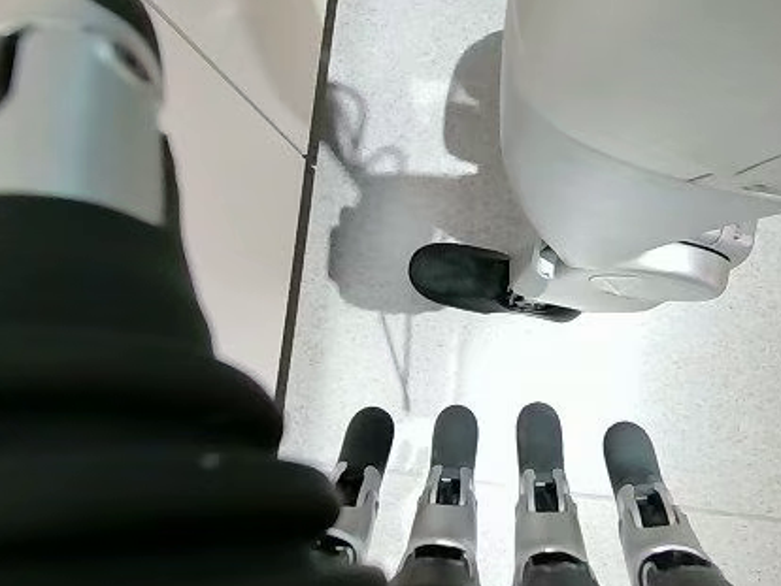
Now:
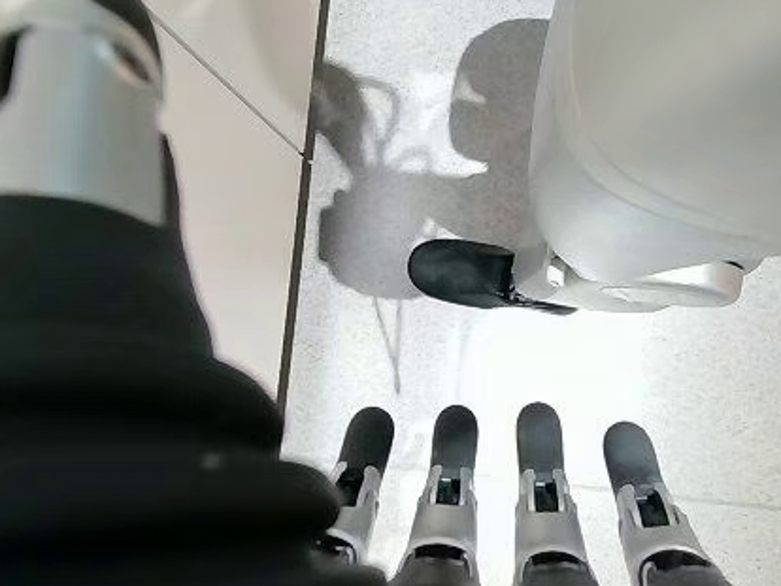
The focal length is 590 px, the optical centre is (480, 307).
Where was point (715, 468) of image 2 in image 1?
[715, 477]
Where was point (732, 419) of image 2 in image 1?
[732, 428]
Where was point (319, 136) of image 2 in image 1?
[323, 141]
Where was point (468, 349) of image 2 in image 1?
[468, 352]
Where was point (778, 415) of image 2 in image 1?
[778, 425]
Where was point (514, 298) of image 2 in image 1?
[512, 303]
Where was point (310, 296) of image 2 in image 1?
[310, 299]
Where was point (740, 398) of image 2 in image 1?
[740, 407]
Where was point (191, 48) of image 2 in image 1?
[196, 43]
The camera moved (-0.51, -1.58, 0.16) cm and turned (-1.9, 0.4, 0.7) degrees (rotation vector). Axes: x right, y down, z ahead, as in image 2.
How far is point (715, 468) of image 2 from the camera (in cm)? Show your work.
Same point in image 1: (715, 477)
Lens distortion: small
Corrected for the turn = (715, 477) rotated by (1.9, -0.4, -0.7) degrees = (710, 453)
Shift in y = 453 - 468 = -15 px
Pixels from centre = 453 - 307 = 146 px
Depth = (focal length * move down - pixels from centre * move ahead) / shift = (590 * (-1.58) - 146 * 0.16) / (-15) = (-932.2 - 23.36) / (-15) = -955.56 / (-15) = 63.7 cm
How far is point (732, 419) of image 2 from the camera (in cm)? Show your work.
Same point in image 1: (732, 428)
Lens distortion: small
Corrected for the turn = (732, 428) rotated by (1.9, -0.4, -0.7) degrees = (727, 404)
Shift in y = 404 - 419 = -15 px
Pixels from centre = 404 - 307 = 97 px
Depth = (focal length * move down - pixels from centre * move ahead) / shift = (590 * (-1.58) - 97 * 0.16) / (-15) = (-932.2 - 15.52) / (-15) = -947.72 / (-15) = 63.2 cm
